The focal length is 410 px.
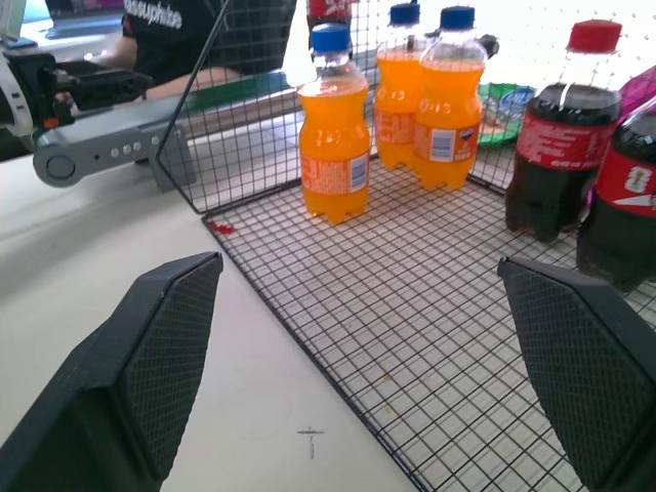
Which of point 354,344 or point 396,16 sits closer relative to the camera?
point 354,344

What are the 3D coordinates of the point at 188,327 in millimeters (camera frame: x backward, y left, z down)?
(-77, 26, 16)

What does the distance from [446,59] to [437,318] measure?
223mm

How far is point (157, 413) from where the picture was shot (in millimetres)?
64

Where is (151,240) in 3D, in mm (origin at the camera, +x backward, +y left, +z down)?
(-377, 161, -4)

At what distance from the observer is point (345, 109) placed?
1.047 feet

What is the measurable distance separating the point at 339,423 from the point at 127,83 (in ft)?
1.130

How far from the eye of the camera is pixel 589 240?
0.921ft

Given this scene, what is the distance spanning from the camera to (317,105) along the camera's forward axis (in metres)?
0.317

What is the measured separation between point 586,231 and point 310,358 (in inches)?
8.30

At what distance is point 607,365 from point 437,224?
0.304 meters

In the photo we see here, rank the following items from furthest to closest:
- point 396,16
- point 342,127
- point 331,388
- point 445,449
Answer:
1. point 396,16
2. point 342,127
3. point 331,388
4. point 445,449

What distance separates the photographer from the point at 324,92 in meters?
0.312

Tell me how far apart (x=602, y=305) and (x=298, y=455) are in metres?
0.181

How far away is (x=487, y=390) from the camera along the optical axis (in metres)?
0.229

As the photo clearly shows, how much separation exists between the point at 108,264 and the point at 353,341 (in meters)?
0.232

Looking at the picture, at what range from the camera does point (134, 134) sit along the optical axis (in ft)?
1.306

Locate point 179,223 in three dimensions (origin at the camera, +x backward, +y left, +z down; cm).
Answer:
(-39.6, 14.1, -2.1)

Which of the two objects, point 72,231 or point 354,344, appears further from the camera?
point 72,231

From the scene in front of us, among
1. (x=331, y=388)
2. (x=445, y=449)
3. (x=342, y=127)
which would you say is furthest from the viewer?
(x=342, y=127)

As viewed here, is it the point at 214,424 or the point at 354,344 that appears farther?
the point at 354,344

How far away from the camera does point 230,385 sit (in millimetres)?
244

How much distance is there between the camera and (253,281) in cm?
31.7
